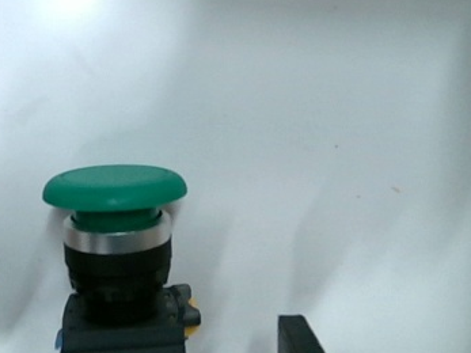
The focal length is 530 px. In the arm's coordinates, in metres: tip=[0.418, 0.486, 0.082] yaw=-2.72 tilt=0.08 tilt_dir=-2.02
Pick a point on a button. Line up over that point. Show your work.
Button: at (117, 283)
Spot straight below the gripper: (124, 326)
Error right in the image: about -0.001 m
Error up in the image: about 0.025 m
Image right, in the arm's axes = (cos(yaw), sin(yaw)) = (cos(-2.72), sin(-2.72)) = (-0.912, -0.409)
Image up, in the arm's axes = (-sin(yaw), cos(yaw)) = (0.409, -0.912)
Move = error right * image right + error up * image up = -0.001 * (-0.912, -0.409) + 0.025 * (0.409, -0.912) = (0.011, -0.022) m
Target = tip + move = (0.418, 0.486) + (0.011, -0.022) = (0.429, 0.464) m
Distance to move = sqrt(0.011^2 + (-0.022)^2) = 0.025 m
Lined up before moving (within 0.02 m)? 0.025 >= 0.02, so no
